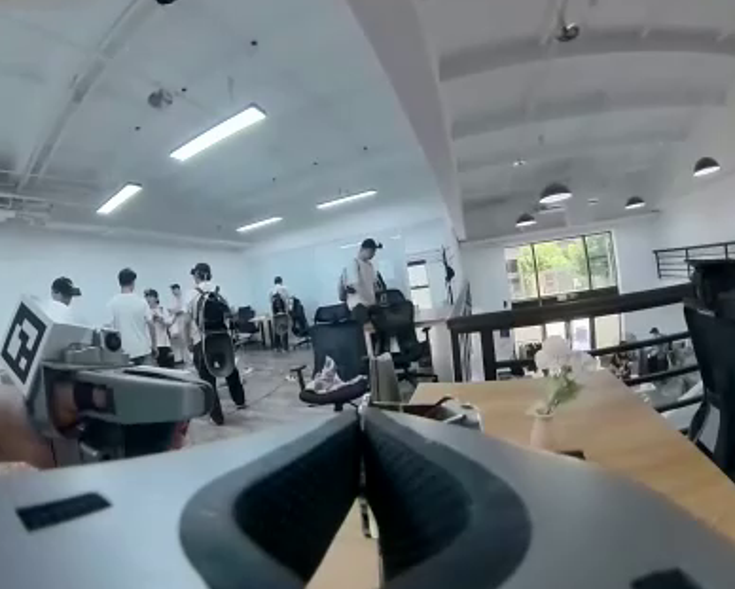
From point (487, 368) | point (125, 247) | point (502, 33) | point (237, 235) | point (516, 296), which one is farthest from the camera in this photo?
point (516, 296)

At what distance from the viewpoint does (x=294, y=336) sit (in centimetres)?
566.7

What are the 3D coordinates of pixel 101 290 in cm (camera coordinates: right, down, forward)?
(-444.0, 0.9, 371.8)

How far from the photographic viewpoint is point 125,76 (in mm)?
1855

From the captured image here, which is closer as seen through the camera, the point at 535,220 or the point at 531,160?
the point at 531,160

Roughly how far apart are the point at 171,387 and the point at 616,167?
25.312 feet

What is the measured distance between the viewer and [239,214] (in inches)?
226.76

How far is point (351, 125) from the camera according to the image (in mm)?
3830

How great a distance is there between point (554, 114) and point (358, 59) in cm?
314.2

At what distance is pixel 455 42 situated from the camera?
236.9cm

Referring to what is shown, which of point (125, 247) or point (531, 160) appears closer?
point (125, 247)

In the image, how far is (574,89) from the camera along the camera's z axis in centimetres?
298.2

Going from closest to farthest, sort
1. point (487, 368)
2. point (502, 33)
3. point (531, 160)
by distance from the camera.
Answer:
1. point (487, 368)
2. point (502, 33)
3. point (531, 160)

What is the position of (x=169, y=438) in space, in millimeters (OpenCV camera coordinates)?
(-164, 124, 198)

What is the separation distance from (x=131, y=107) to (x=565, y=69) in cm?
536.1

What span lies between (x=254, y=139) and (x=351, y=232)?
2547 millimetres

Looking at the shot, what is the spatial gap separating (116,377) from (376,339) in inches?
117.13

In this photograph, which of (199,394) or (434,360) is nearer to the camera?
(199,394)

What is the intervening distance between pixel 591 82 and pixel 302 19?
3.885 m

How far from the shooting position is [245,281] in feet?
20.306

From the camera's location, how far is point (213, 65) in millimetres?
2157

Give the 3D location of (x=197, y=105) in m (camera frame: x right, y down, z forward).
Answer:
(-2.024, -2.234, 2.668)

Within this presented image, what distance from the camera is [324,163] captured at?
4879 millimetres
